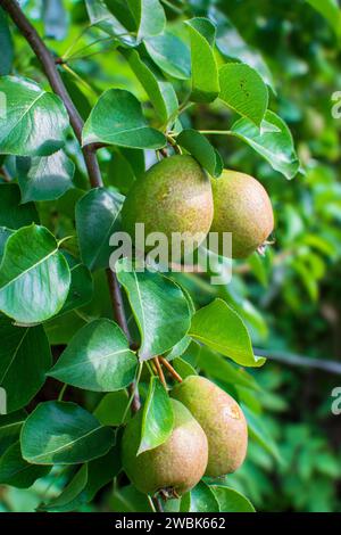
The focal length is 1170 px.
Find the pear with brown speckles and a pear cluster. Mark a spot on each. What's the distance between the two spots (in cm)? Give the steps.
Pear with brown speckles: at (171, 202), depth ≈ 72.3 cm
Pear cluster: at (199, 205), depth ≈ 72.8 cm
Offset in the image plane ≈ 1.8 cm
Depth offset = 72.8 - 72.3 = 0.5 cm
Distance = sqrt(offset in the image plane^2 + depth offset^2) = sqrt(1.8^2 + 0.5^2) = 1.9 cm
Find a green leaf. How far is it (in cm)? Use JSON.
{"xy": [155, 309], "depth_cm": 72.7}
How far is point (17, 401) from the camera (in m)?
0.763
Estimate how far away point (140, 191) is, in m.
0.733
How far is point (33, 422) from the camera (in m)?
0.732
